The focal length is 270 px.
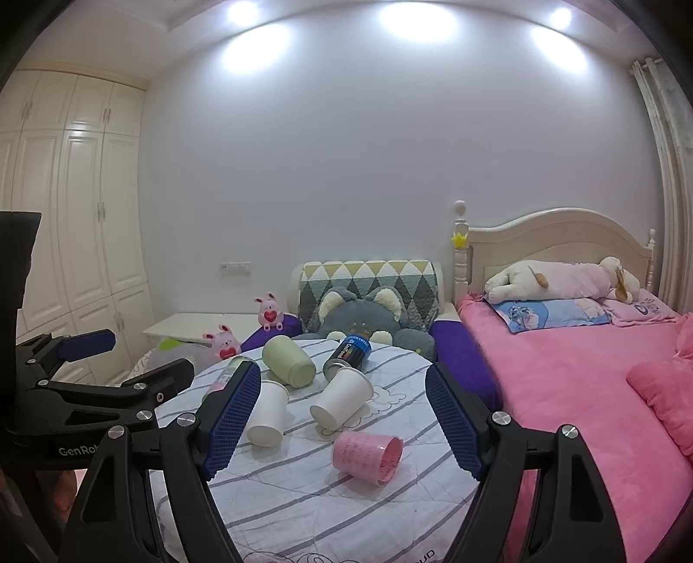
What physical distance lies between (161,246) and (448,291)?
6.263ft

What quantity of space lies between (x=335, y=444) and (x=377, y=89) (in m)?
1.46

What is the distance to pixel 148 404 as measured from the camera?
0.09m

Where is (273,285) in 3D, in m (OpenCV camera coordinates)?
(-0.393, -0.063, 1.500)

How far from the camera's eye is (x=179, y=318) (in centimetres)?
159.5

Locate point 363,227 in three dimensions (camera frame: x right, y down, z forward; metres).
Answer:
(0.104, -0.343, 1.297)

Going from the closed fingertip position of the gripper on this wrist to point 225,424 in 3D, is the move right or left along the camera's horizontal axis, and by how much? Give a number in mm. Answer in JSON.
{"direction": "left", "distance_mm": 42}

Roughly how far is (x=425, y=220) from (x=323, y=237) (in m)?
0.52

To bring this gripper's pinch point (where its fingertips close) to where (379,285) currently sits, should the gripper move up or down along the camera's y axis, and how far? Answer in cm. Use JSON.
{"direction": "up", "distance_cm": 8.6}

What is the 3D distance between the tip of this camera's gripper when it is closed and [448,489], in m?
0.24

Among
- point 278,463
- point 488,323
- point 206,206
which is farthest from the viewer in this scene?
point 206,206

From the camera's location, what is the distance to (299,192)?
4.286 ft

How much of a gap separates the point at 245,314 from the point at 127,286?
101.2cm

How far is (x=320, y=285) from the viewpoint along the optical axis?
4.096 feet

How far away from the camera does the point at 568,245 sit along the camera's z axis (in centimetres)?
103.5

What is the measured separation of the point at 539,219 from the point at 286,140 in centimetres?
137.9

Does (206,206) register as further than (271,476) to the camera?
Yes

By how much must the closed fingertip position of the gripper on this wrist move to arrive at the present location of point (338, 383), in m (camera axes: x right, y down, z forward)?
(-0.007, 0.093, 0.253)

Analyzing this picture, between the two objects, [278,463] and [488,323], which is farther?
[488,323]

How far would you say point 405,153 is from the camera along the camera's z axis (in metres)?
1.14

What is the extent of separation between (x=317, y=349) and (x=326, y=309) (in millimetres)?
543

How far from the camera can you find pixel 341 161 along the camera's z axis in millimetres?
1213

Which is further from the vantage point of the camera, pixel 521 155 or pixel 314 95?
pixel 314 95

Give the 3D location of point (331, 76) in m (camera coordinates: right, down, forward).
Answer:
(-0.057, -1.181, 1.068)

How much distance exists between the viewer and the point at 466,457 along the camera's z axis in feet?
0.24

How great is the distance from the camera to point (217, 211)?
1429mm

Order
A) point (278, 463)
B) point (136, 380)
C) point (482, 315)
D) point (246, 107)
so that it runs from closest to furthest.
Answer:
1. point (136, 380)
2. point (278, 463)
3. point (482, 315)
4. point (246, 107)
